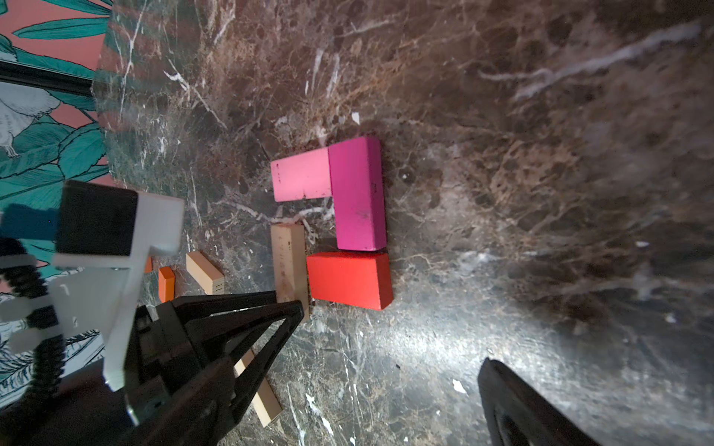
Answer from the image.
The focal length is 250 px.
Looking at the picture, what's the actual width of the red block seen at (350, 277)? (Unit: m)

0.032

will need to grip the magenta block seen at (355, 155), how wide is it
(Unit: m)

0.031

